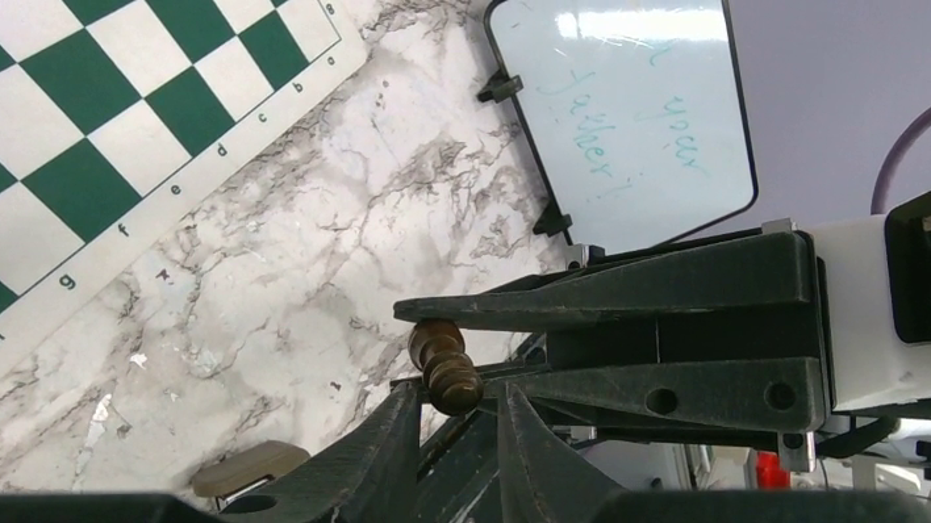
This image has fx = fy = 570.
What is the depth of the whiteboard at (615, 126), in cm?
58.3
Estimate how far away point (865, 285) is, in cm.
16.7
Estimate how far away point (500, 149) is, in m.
0.559
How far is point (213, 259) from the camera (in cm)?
32.8
